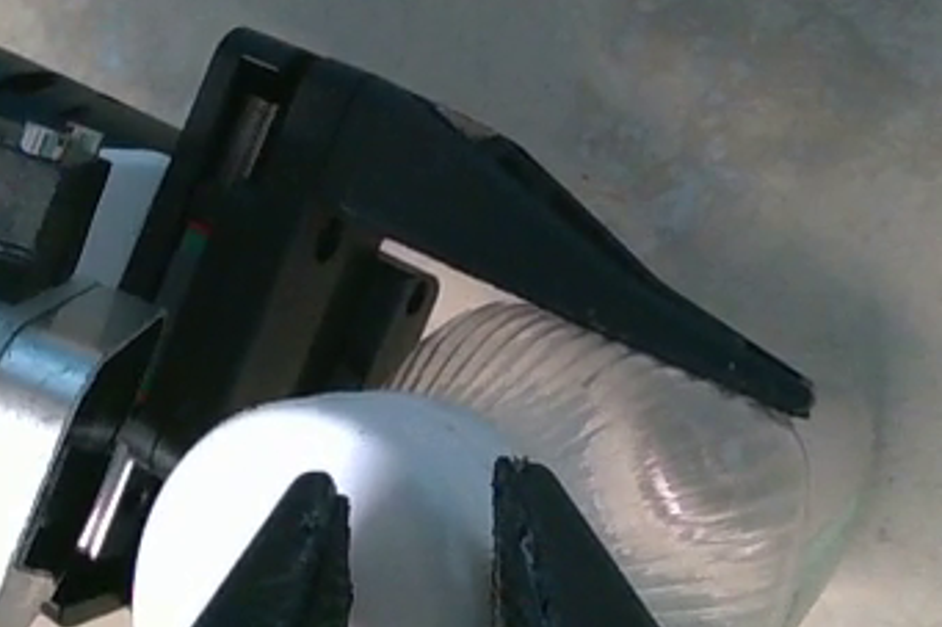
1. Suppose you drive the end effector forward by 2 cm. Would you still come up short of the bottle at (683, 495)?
Yes.
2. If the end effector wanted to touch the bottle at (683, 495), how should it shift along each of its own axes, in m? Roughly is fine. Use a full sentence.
The fingertips will meet the bottle at (683, 495) after a gripper-frame move of 0.04 m to the right, 0.04 m down and 0.04 m forward.
